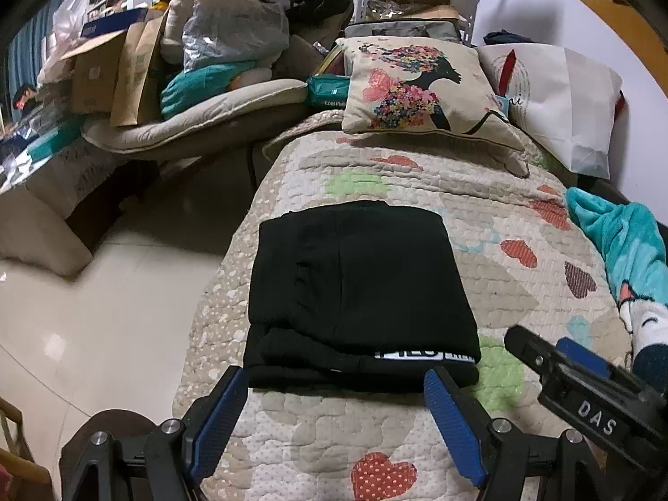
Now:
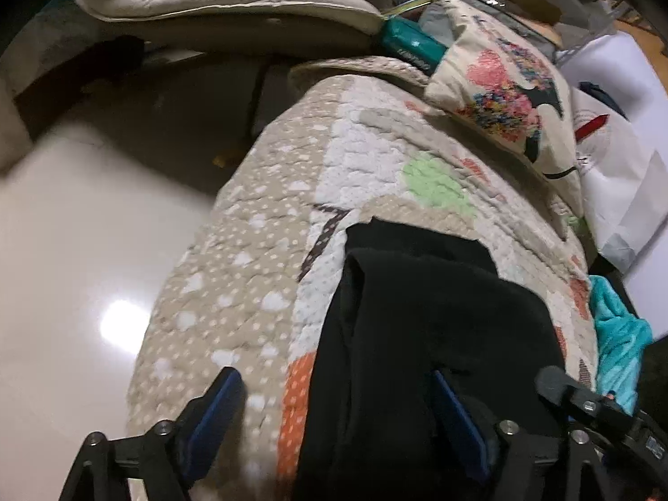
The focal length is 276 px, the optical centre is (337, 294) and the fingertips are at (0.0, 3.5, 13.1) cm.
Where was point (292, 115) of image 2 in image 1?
[264, 180]
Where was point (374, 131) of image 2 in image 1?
[308, 170]
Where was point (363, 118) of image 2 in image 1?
[301, 165]
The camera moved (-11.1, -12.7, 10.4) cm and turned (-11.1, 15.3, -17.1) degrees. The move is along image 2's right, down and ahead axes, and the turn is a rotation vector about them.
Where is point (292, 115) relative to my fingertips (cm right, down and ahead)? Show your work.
In image 1: (264, 180)
Lens distortion: large, but it has little effect on this depth
Corrected for the turn = (264, 180) rotated by (11.1, -15.3, 17.1) degrees = (220, 61)
Parallax in x = 220 - 292 = -72 px
Pixels from centre = 220 - 337 = -117 px
Depth = (focal length · move right - pixels from centre · move ahead) / parallax = (276 · (-11.1) - (-117) · 10.4) / (-72) = (-3063.6 - (-1216.8)) / (-72) = -1846.8 / (-72) = 25.6 cm
Right of the camera ≈ -4.9 cm
Down from the camera ≈ -19.8 cm
From the fingertips = (right, down, depth) - fingertips = (-4.9, -19.8, 25.6) - (0.0, 3.5, 13.1) = (-4.9, -23.3, 12.5) cm
Is that point where the fingertips would close? no
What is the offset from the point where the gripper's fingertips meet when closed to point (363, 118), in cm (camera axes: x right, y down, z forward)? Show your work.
In image 1: (301, 165)
Lens distortion: large, but it has little effect on this depth
Corrected for the turn = (301, 165) rotated by (11.1, -15.3, 17.1) degrees = (270, 64)
Parallax in x = 270 - 363 = -93 px
Pixels from centre = 270 - 337 = -67 px
Depth = (focal length · move right - pixels from centre · move ahead) / parallax = (276 · (-11.1) - (-67) · 10.4) / (-93) = (-3063.6 - (-696.8)) / (-93) = -2366.8 / (-93) = 25.4 cm
Right of the camera ≈ 2.8 cm
Down from the camera ≈ -19.1 cm
From the fingertips = (right, down, depth) - fingertips = (2.8, -19.1, 25.4) - (0.0, 3.5, 13.1) = (2.8, -22.6, 12.3) cm
Is that point where the fingertips would close? no
